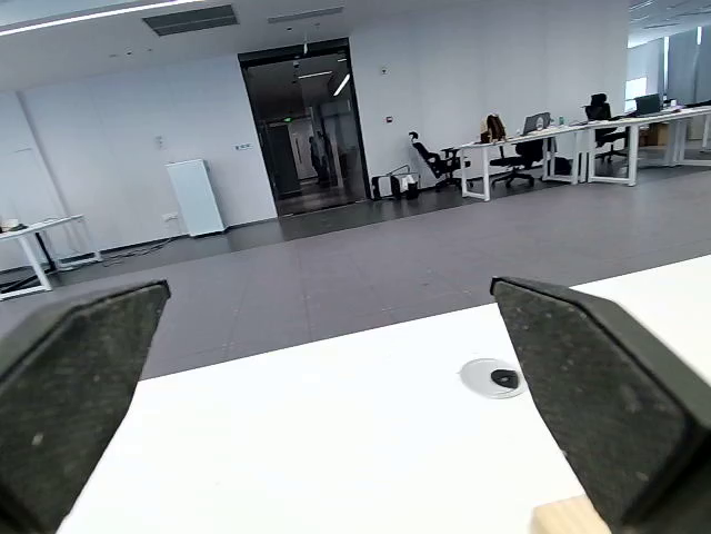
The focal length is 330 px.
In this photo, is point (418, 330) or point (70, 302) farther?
point (418, 330)

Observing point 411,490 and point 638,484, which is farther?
point 411,490

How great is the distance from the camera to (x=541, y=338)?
0.075 m

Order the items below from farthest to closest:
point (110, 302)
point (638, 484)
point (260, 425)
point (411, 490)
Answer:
1. point (260, 425)
2. point (411, 490)
3. point (110, 302)
4. point (638, 484)

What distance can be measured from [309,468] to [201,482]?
9.5 cm

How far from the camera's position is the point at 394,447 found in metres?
0.294

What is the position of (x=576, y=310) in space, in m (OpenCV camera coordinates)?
(0.043, 0.006, 0.064)

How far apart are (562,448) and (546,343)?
22 mm

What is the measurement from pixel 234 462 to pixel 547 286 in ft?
1.058

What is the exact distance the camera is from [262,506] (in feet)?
0.852

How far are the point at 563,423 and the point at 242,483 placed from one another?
11.38 inches

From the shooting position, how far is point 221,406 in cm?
39.2

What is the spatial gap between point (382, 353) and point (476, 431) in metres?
0.166

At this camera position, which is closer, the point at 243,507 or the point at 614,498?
the point at 614,498

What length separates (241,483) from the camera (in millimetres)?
283

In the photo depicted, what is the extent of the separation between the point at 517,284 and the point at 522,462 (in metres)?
0.242

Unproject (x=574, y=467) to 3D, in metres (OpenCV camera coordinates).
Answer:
(0.045, 0.038, 0.068)

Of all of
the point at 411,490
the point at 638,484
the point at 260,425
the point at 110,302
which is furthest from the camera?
the point at 260,425

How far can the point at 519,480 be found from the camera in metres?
0.247

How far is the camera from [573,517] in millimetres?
212

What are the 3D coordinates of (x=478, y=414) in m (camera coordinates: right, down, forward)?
(0.120, 0.127, 0.318)

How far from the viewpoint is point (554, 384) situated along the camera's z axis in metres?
0.072

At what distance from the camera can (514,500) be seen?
232 mm
